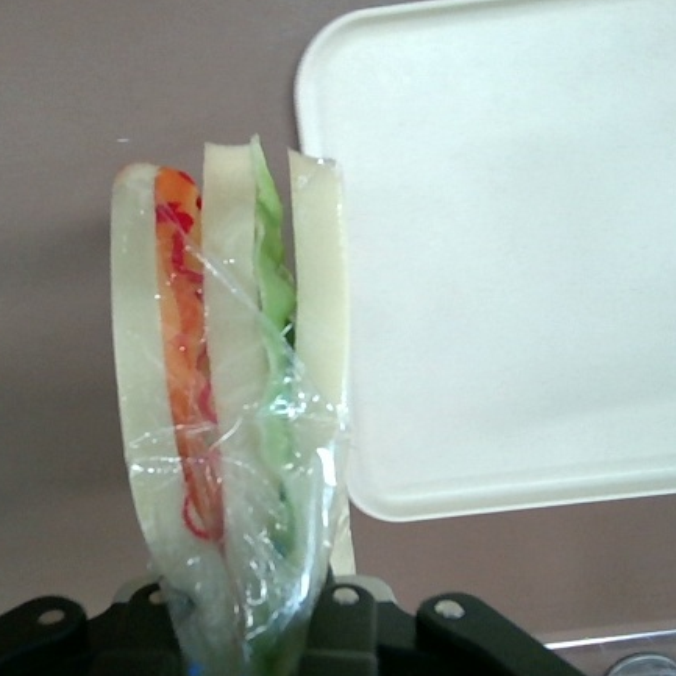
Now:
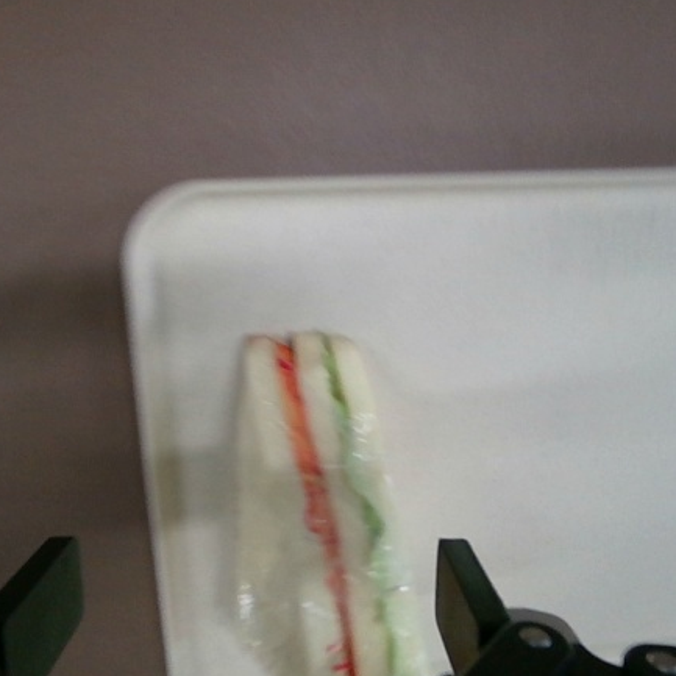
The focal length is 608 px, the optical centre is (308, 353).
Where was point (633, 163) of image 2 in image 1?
out of view
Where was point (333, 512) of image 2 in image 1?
moved
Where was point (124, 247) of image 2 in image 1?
[288, 81]
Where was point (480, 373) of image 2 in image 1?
[622, 182]
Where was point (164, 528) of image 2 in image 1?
hidden
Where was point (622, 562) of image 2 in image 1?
out of view
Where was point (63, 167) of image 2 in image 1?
[231, 9]
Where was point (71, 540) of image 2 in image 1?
on the gripper
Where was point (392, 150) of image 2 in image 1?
out of view
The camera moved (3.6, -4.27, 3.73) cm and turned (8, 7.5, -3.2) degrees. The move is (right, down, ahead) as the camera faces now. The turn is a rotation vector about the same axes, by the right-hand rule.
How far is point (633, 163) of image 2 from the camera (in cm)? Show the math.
In image 1: out of view, so can't triangulate
Estimated depth ≈ 26.8 cm
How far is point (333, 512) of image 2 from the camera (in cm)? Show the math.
In image 1: it moved, so can't triangulate
Estimated depth ≈ 23.4 cm
